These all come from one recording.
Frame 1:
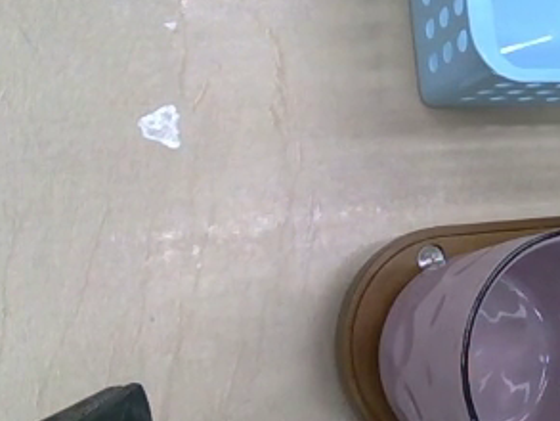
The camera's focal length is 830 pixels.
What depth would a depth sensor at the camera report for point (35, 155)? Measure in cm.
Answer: 33.7
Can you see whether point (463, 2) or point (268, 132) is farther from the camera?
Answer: point (268, 132)
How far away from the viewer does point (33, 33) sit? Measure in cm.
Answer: 34.2
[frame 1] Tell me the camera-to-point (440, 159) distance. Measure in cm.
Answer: 37.8
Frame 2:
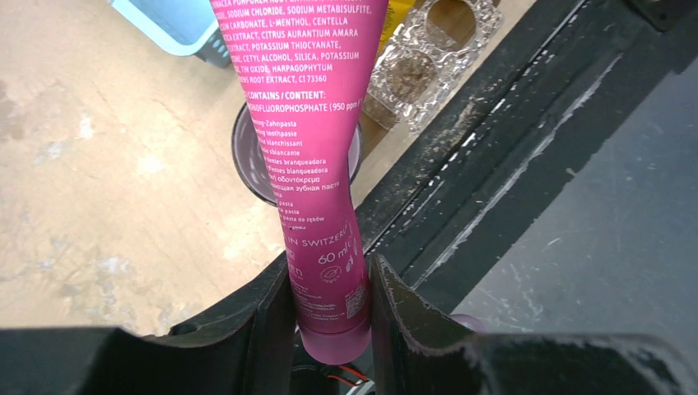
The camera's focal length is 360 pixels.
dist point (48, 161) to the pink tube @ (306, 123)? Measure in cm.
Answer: 38.8
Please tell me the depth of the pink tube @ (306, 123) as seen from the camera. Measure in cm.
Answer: 7.6
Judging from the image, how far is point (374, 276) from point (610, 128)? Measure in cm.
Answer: 36.8
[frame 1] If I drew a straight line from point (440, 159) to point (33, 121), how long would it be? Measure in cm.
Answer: 17.1
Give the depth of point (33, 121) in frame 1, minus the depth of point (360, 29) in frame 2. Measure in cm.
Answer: 26.7
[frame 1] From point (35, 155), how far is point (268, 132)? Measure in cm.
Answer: 9.1
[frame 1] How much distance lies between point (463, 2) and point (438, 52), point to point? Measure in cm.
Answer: 5.3
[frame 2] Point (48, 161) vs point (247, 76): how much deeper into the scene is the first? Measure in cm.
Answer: 26.3
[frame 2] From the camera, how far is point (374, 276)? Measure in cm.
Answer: 11.8
